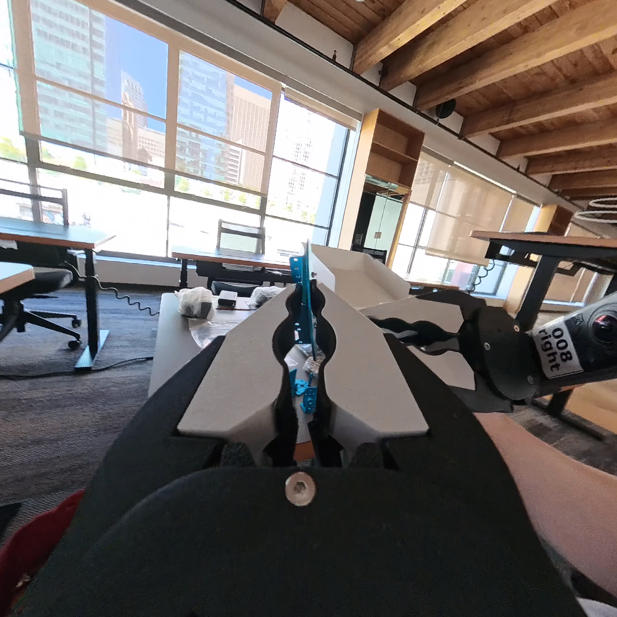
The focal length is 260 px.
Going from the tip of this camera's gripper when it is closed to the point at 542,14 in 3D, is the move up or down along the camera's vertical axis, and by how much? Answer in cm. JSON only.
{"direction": "up", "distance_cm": 287.4}

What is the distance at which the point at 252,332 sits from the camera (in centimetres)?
9.6

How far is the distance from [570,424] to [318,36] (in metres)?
4.732

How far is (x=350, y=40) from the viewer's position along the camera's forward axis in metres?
3.319

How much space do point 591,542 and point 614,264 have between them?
1891 mm

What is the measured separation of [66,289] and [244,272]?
2.351 m

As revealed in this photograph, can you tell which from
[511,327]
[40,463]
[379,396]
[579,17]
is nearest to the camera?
[379,396]

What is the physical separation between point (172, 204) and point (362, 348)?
12.814 ft

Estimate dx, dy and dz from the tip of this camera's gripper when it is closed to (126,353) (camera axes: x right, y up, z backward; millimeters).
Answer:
(-1258, -325, -1640)

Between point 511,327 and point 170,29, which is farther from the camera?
point 170,29

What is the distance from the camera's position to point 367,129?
365.1cm

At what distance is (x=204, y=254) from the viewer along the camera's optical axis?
1643 mm

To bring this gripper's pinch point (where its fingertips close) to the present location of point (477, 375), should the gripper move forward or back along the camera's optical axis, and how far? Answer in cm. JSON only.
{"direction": "forward", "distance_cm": 3.1}

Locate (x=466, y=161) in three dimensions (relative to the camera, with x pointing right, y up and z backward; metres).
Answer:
(2.965, 2.759, -4.869)

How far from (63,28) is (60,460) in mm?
3798

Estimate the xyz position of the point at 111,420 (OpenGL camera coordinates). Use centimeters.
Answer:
(-92.1, -52.4, -121.4)

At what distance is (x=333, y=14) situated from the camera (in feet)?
9.814

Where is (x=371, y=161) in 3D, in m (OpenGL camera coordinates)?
(0.964, 2.273, -3.993)

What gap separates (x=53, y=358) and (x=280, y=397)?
218.7 centimetres

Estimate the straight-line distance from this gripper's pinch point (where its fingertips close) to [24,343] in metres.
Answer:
2.415

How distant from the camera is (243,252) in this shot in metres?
2.250

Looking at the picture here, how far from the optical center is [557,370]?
0.185m

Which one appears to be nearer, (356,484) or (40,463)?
(356,484)

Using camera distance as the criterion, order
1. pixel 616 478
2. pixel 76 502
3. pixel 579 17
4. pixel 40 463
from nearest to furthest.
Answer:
pixel 616 478
pixel 76 502
pixel 40 463
pixel 579 17

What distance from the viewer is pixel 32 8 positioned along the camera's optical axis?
2333 millimetres

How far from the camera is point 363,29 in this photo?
311.4 cm

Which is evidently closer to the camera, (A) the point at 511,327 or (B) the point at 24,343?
(A) the point at 511,327
